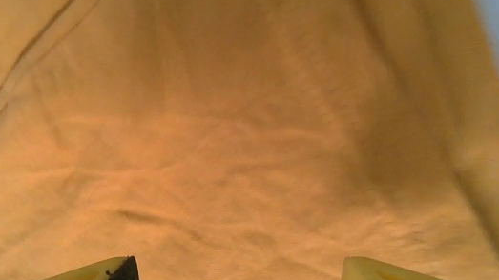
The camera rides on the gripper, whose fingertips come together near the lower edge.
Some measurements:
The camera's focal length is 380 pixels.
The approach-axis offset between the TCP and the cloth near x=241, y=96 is 1.9 inches.
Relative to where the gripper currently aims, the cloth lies 0.0 inches to the right and 1.2 inches up.
